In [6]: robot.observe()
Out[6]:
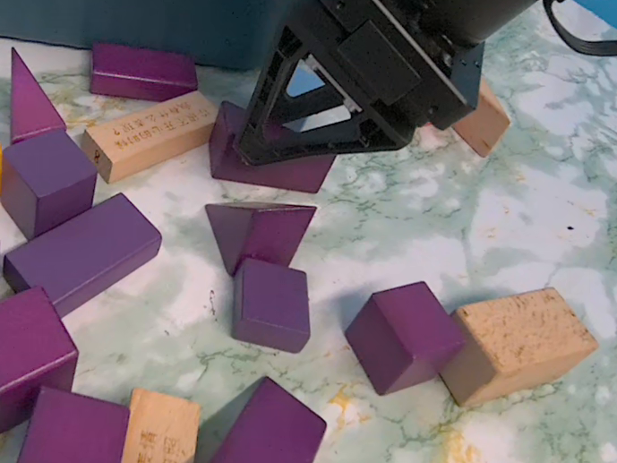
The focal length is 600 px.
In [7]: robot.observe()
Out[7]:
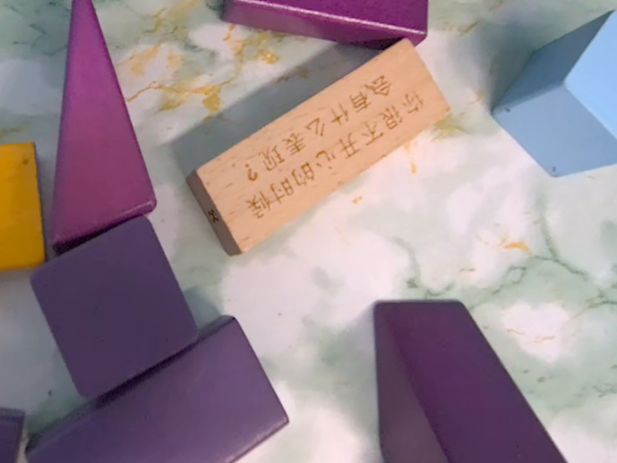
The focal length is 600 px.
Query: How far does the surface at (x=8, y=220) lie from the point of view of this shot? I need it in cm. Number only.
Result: 13.6
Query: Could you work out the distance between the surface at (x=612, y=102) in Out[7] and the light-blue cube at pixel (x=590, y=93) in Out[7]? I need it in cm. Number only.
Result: 0.7
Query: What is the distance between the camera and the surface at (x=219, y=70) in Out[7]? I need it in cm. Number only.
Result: 17.8
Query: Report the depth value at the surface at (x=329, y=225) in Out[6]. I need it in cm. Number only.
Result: 32.2
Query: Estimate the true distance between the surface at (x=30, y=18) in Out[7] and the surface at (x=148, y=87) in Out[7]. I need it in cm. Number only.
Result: 3.9
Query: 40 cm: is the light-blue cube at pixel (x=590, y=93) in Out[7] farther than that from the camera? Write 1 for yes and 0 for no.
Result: 0
